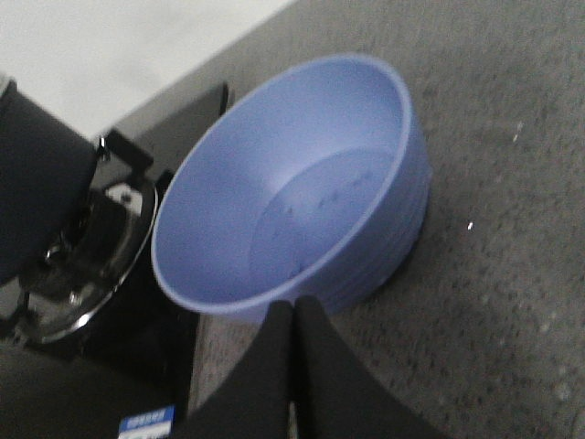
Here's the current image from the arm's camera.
Is point 51,82 further back in the scene than point 239,241? Answer: Yes.
The light blue ribbed bowl at 292,192 and point 432,366: which one is nearer to the camera? Answer: Point 432,366.
Is point 305,114 nearer to the camera than point 391,295, or the other way round? Answer: Point 391,295.
